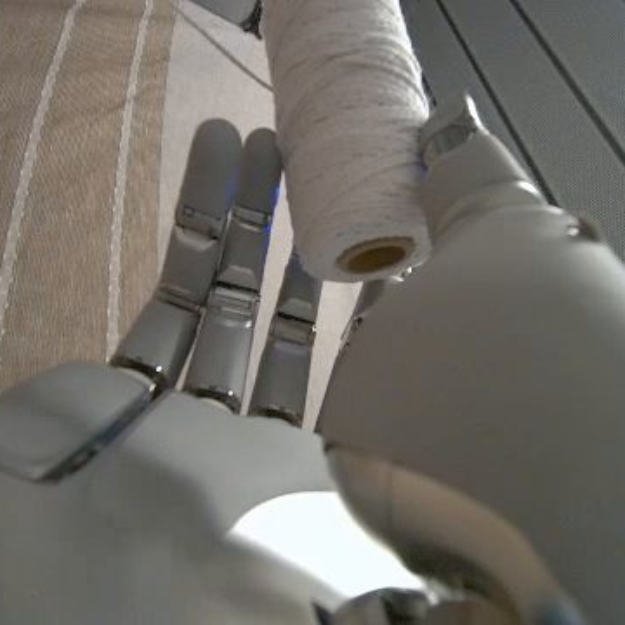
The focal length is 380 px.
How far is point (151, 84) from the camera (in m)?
0.67
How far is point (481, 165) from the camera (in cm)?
9.0
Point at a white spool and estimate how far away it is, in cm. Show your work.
Position in the image: (346, 72)
Edges: (278, 145), (419, 127)
Span in the image = √((419 − 278)² + (145 − 127)²) = 142 px
Actual span ≈ 4.2 cm
Depth = focal length × actual span / span in the image = 380 × 4.2 / 142 = 11.2 cm
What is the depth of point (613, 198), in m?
0.97
